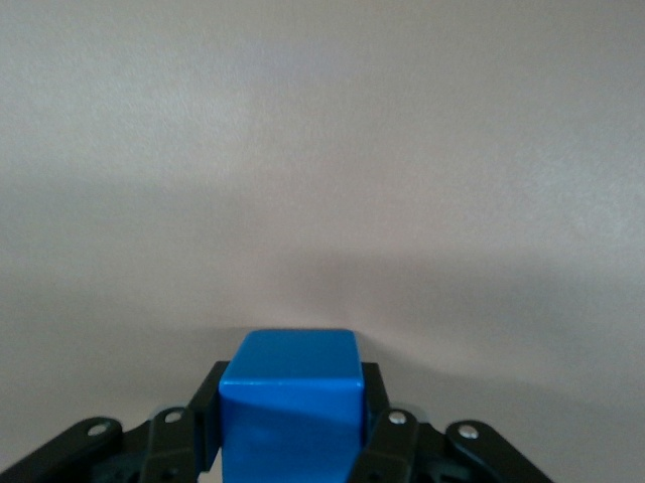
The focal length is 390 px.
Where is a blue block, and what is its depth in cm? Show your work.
Location: (292, 386)
Edge pixels: (221, 406), (363, 406)
Apparent span = 363 - 221 = 142 px
True span ≈ 4.6 cm
Depth = focal length × true span / apparent span = 390 × 4.6 / 142 = 12.6 cm
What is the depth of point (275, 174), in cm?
17.0
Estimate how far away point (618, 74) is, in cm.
15.9
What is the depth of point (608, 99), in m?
0.16
